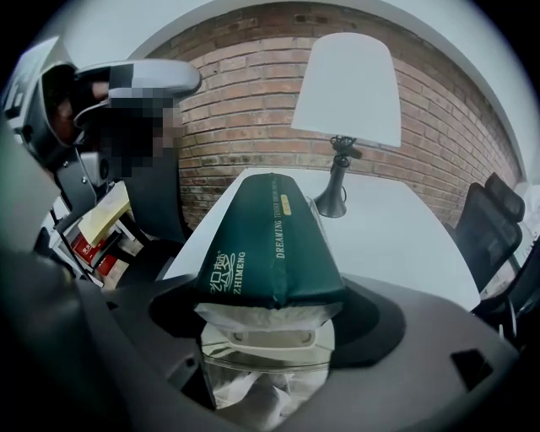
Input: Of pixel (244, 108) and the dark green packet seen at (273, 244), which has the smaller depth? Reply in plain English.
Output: From the camera's viewpoint, the closer of pixel (244, 108) and the dark green packet seen at (273, 244) is the dark green packet seen at (273, 244).
